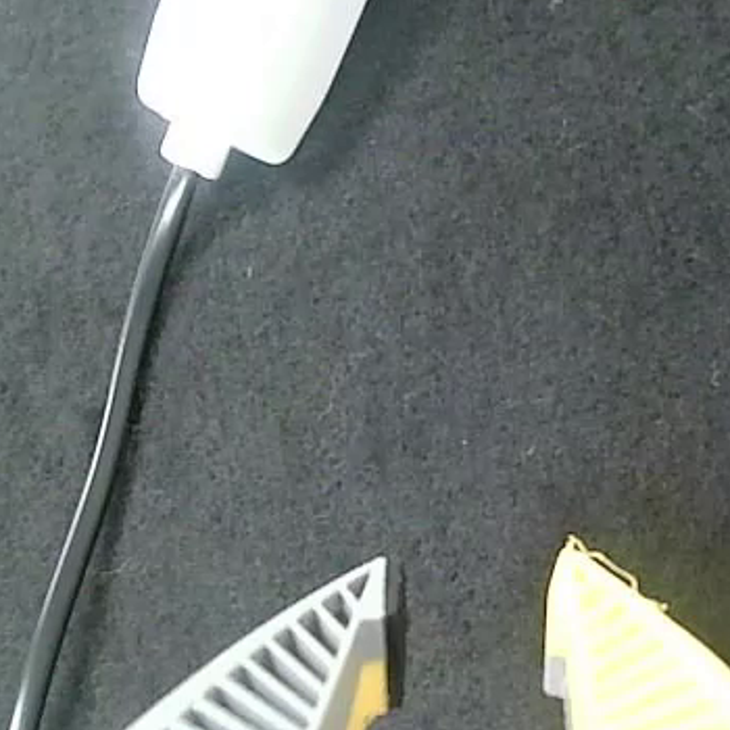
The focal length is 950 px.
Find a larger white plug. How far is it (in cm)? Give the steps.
Location: (257, 21)
Endpoints: (159, 6), (333, 78)
Size in the image = sqrt((333 - 159)^2 + (78 - 6)^2) = 188 px
Actual size ≈ 3.4 cm
Distance = focal length * actual size / size in the image = 950 * 3.4 / 188 = 17.2 cm
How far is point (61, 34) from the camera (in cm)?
21.3
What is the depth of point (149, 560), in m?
0.179
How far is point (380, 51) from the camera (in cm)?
18.2
